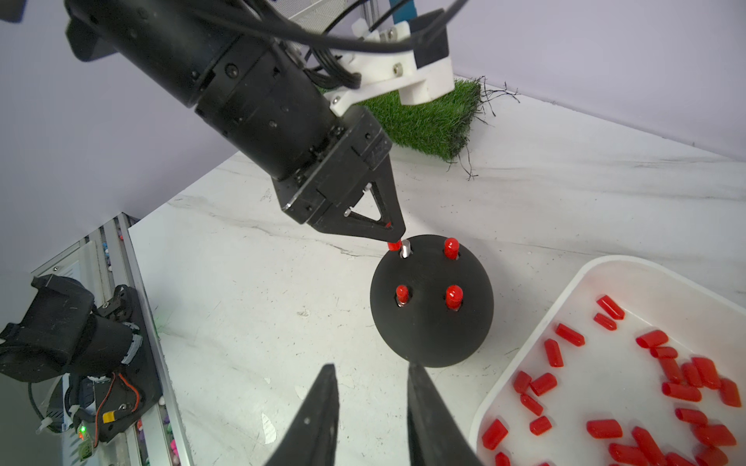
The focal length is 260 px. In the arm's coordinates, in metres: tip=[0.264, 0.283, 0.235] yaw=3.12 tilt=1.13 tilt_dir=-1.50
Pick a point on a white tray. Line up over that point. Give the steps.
White tray: at (610, 377)
Spot straight below the gripper: (408, 420)
Error right in the picture ≈ 0.192 m
Error up in the picture ≈ 0.030 m
Picture right, in the arm's axes = (cos(yaw), sin(yaw)) = (cos(3.12), sin(3.12)) = (-1.000, 0.022)
Picture up, in the arm's axes = (-sin(yaw), cos(yaw)) = (-0.022, -1.000)
Move = error right × picture right + error up × picture up = 0.192 × (-1.000, 0.022) + 0.030 × (-0.022, -1.000) = (-0.193, -0.026) m
New position = tip + move = (0.264, 0.283) + (-0.193, -0.026) = (0.071, 0.257) m
Length of the move = √((-0.193)² + (-0.026)²) = 0.195 m
Lined up already (within 0.02 m)? 0.195 ≥ 0.02, so no
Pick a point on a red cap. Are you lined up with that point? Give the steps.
Red cap: at (454, 293)
Spot straight below the gripper: (408, 420)
Error right in the picture ≈ 0.048 m
Error up in the picture ≈ 0.065 m
Picture right, in the arm's axes = (cos(yaw), sin(yaw)) = (cos(3.12), sin(3.12)) = (-1.000, 0.022)
Picture up, in the arm's axes = (-sin(yaw), cos(yaw)) = (-0.022, -1.000)
Move = error right × picture right + error up × picture up = 0.048 × (-1.000, 0.022) + 0.065 × (-0.022, -1.000) = (-0.049, -0.064) m
New position = tip + move = (0.264, 0.283) + (-0.049, -0.064) = (0.215, 0.219) m
Length of the move = √((-0.049)² + (-0.064)²) = 0.081 m
Lined up (within 0.02 m)? 0.081 ≥ 0.02, so no
